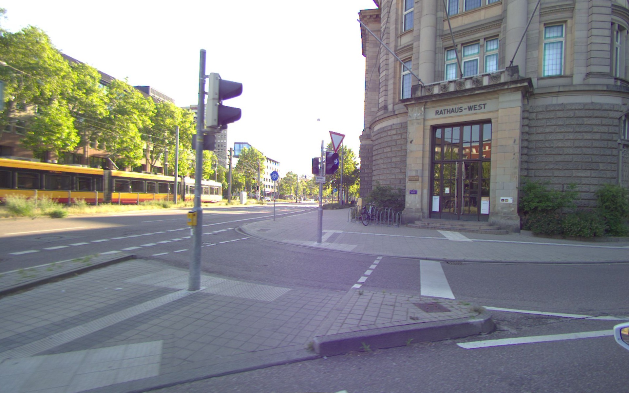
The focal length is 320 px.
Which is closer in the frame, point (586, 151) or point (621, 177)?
point (586, 151)

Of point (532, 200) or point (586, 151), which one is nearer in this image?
point (532, 200)

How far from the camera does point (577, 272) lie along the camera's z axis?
718cm

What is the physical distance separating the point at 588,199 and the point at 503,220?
4.24 metres

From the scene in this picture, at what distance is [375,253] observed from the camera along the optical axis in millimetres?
9192

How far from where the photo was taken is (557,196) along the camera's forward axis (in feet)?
47.1

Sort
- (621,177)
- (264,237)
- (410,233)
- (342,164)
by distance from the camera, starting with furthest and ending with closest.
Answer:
(342,164) → (621,177) → (410,233) → (264,237)

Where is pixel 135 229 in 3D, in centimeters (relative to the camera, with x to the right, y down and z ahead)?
(-670, 109, 1192)

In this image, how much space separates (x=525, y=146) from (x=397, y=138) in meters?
6.88

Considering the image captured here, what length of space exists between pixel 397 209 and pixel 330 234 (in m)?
8.32

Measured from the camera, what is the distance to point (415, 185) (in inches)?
717

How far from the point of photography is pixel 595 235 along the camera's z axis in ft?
45.3

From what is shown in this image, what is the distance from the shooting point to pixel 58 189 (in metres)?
26.6

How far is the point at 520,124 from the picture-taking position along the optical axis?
16.0 m

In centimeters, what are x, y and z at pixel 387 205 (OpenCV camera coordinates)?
(458, 43, 2107)

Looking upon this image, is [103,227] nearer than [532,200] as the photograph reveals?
Yes

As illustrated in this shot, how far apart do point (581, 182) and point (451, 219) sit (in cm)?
621

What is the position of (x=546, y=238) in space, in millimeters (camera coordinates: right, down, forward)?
(9437, 1585, 13270)

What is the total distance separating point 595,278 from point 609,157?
12.8 meters

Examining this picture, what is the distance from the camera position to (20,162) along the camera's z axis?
78.7 ft

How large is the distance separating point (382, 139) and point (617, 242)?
508 inches

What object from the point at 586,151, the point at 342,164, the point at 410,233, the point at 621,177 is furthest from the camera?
the point at 342,164

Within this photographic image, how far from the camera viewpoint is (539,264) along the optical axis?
8.03 meters
